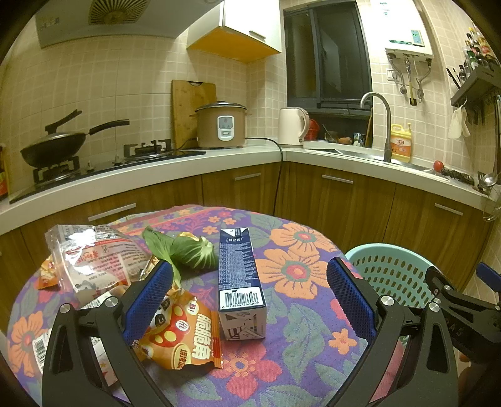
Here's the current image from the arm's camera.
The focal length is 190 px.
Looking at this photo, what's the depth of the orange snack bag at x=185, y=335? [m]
From where the picture was taken, the orange snack bag at x=185, y=335 is about 0.128 meters away.
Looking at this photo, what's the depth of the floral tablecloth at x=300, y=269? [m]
From where the picture was taken, the floral tablecloth at x=300, y=269 is about 0.252 meters away.
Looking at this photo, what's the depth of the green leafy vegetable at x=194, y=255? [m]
From where the picture was taken, the green leafy vegetable at x=194, y=255 is about 0.237 meters away.
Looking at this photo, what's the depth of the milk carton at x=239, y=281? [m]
From where the picture was taken, the milk carton at x=239, y=281 is about 0.161 meters away.
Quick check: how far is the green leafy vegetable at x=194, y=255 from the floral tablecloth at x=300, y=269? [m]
The segment joining the green leafy vegetable at x=194, y=255 and the floral tablecloth at x=300, y=269 has a length of 0.144 meters.
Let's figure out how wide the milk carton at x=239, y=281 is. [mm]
The width of the milk carton at x=239, y=281 is 36 millimeters.
